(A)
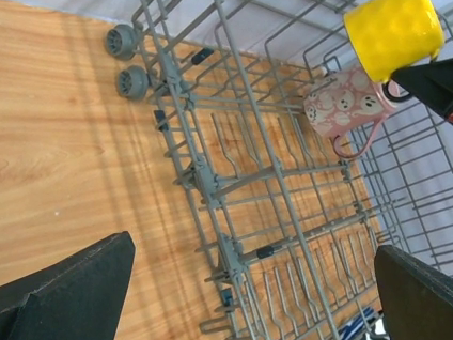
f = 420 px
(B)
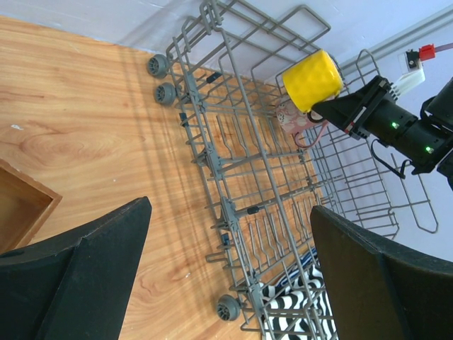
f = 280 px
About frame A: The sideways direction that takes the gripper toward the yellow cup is right.
